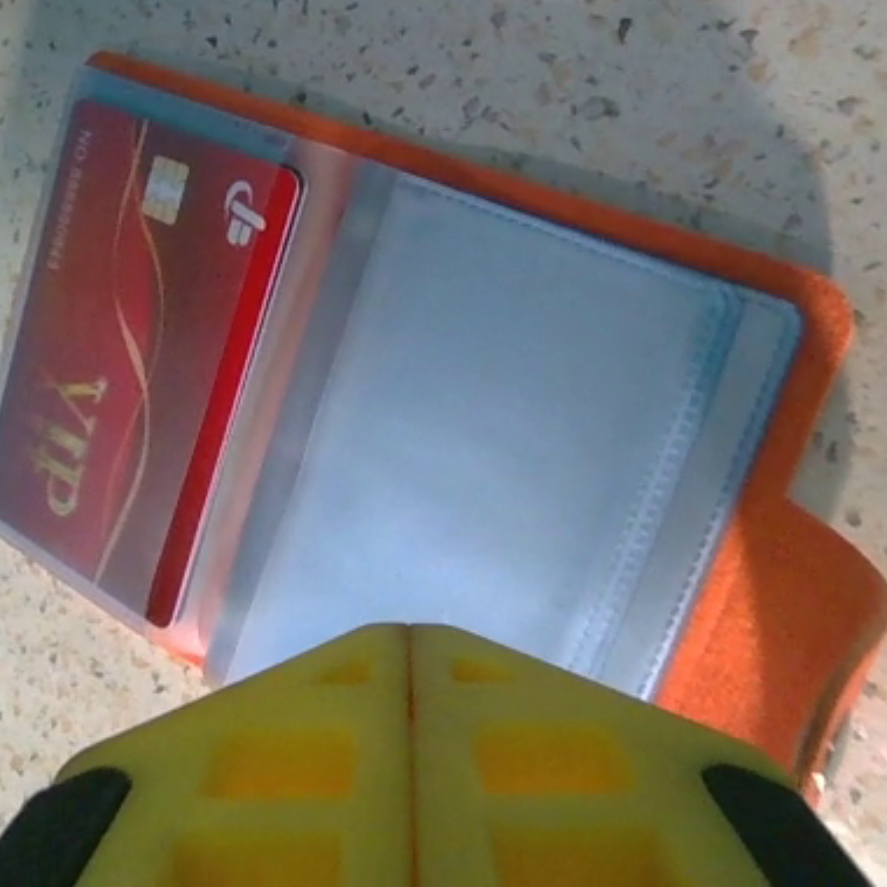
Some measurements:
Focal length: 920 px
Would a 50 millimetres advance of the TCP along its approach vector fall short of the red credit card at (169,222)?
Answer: yes
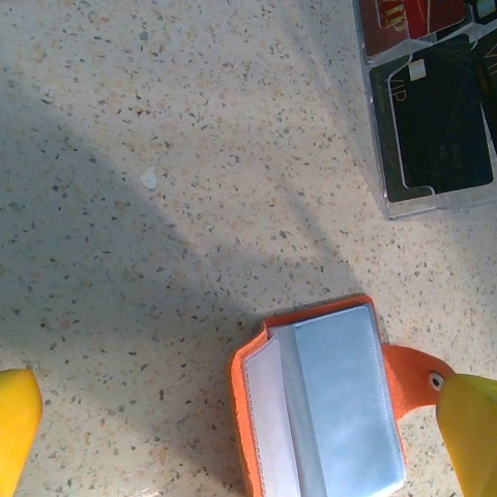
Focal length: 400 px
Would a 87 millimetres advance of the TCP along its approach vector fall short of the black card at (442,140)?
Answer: yes
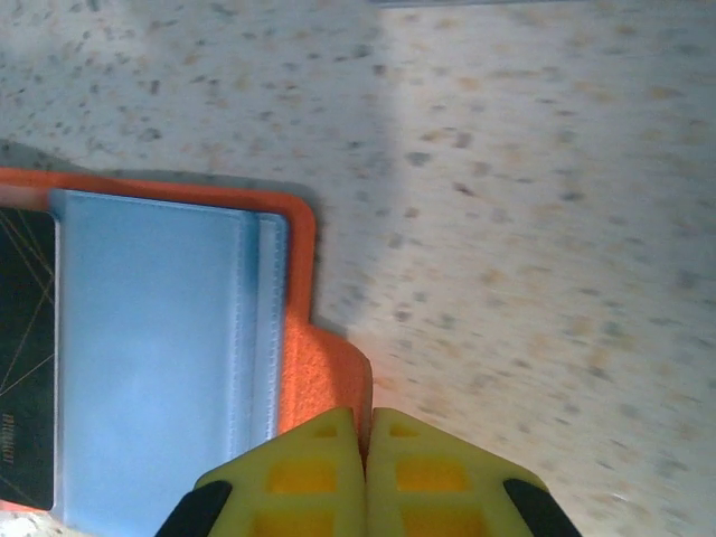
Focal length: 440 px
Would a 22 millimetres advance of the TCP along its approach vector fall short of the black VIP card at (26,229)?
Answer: yes
